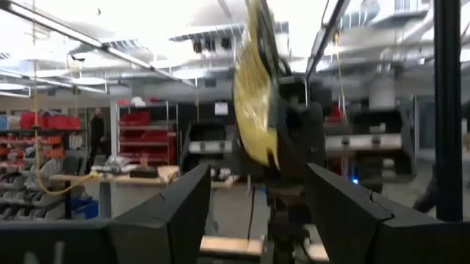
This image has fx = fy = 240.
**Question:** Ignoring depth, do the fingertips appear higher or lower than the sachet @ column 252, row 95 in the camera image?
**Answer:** Lower.

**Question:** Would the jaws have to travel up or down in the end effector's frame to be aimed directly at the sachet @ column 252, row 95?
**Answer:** up

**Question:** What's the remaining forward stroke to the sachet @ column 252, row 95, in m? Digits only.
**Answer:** 0.034

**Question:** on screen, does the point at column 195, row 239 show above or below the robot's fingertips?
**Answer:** Below.

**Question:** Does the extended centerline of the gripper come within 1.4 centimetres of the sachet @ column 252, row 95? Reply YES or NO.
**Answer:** NO.

